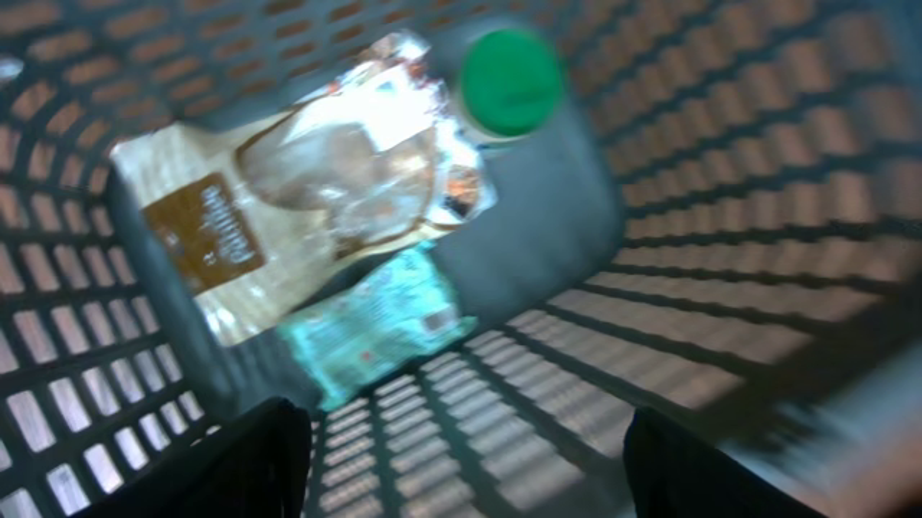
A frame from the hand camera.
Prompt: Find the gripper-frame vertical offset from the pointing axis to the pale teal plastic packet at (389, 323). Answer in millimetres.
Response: down by 119 millimetres

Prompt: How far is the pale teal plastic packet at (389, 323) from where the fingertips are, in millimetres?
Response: 252 millimetres

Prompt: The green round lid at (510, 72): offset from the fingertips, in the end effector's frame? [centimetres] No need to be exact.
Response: right by 3 centimetres, then up by 5 centimetres, then forward by 26 centimetres

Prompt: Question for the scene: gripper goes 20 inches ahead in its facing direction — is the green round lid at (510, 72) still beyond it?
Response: no

